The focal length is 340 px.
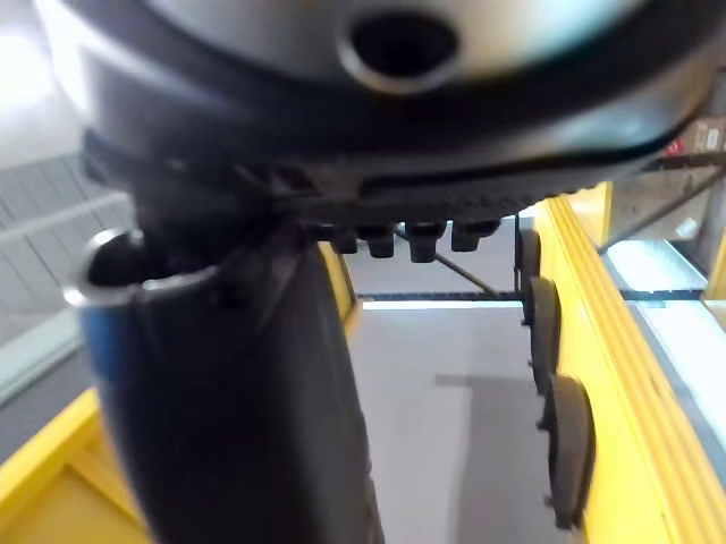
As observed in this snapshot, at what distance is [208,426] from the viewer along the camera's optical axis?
5.3 centimetres

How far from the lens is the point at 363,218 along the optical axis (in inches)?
2.90

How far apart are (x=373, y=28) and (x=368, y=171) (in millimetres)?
19

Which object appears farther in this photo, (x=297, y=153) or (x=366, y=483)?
(x=366, y=483)

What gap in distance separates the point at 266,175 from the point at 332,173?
1.1 cm

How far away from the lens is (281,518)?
0.201ft

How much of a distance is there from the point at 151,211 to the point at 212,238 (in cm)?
1.1

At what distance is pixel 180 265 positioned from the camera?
0.062 metres

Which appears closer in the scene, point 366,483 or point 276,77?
point 276,77

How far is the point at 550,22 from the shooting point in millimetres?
46

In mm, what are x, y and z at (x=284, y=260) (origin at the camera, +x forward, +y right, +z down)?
(59, -15, -3)

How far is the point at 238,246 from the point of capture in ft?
0.191

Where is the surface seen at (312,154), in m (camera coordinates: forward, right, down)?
(0.054, -0.009, -0.019)

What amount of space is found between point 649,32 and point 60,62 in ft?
0.273

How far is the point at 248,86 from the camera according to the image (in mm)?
51

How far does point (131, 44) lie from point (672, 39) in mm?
75

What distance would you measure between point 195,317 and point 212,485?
3.0 cm

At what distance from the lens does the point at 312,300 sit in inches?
2.54

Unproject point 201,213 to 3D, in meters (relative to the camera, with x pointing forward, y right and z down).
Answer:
(0.061, -0.030, -0.011)

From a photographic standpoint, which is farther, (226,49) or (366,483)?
(366,483)

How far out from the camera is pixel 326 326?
0.067 metres
